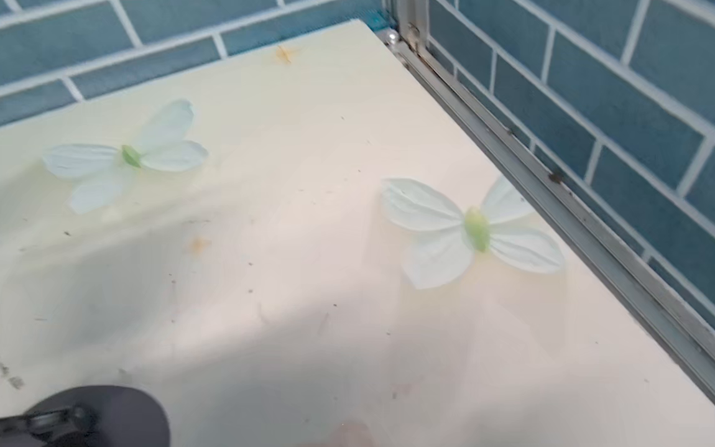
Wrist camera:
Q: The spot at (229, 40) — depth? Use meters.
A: roughly 0.431 meters
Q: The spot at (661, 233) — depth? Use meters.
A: roughly 0.237 meters
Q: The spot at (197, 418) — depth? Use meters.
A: roughly 0.188 meters
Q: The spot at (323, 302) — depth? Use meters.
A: roughly 0.219 meters
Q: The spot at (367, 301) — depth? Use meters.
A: roughly 0.216 meters
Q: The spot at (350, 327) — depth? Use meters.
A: roughly 0.207 meters
